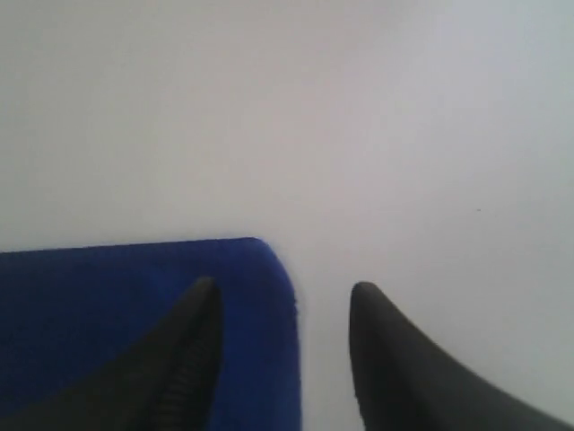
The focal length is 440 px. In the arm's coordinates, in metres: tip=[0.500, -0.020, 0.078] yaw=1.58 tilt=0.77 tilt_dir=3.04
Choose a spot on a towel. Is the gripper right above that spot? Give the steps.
Towel: at (108, 287)
Where the gripper would land: (261, 338)
Gap right in the image ≈ -0.063 m
Gap up in the image ≈ 0.019 m
Image right, in the arm's axes = (cos(yaw), sin(yaw)) = (cos(1.58), sin(1.58)) = (-0.009, 1.000)
Image up, in the arm's axes = (-sin(yaw), cos(yaw)) = (-1.000, -0.009)
Move = gap right · image right + gap up · image up = -0.063 · (-0.009, 1.000) + 0.019 · (-1.000, -0.009) = (-0.018, -0.063) m
Goal = tip + move = (0.500, -0.020) + (-0.018, -0.063) = (0.482, -0.083) m
Distance to move = √((-0.018)² + (-0.063)²) = 0.066 m
Lined up (within 0.02 m)? 0.066 ≥ 0.02, so no
